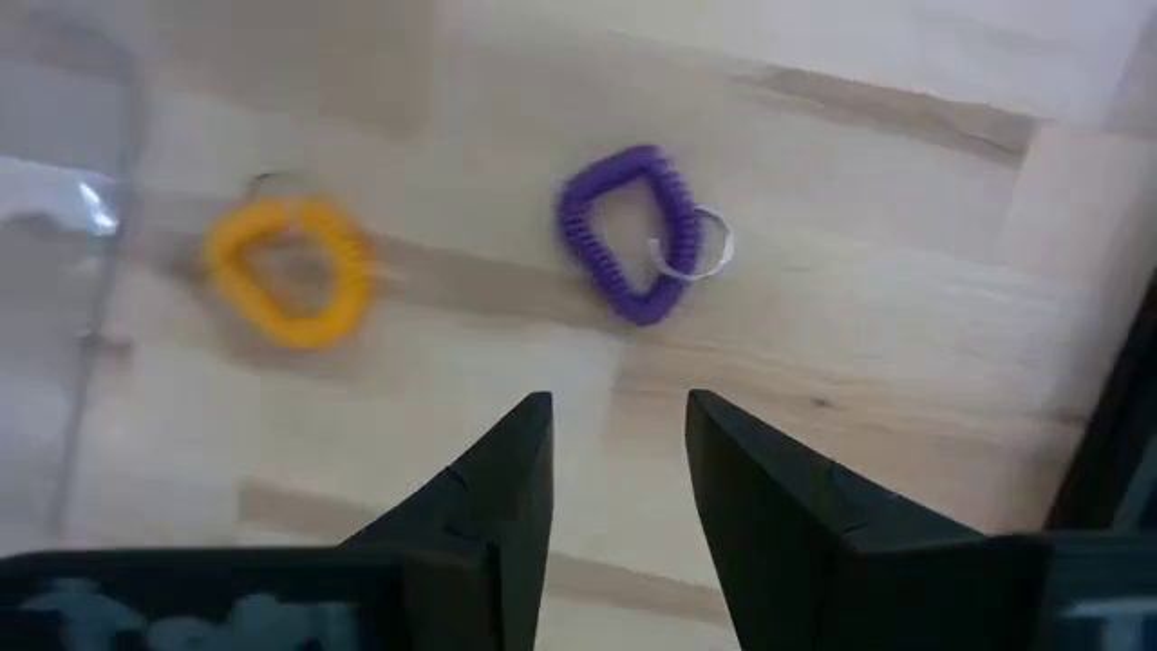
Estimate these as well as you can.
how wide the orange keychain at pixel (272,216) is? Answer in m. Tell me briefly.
roughly 0.055 m
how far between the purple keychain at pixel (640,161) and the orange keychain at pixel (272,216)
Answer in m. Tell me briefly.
Close to 0.123 m.
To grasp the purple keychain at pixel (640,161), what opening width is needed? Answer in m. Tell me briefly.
About 0.048 m across.
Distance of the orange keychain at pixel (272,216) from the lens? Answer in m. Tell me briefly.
Looks like 0.194 m.
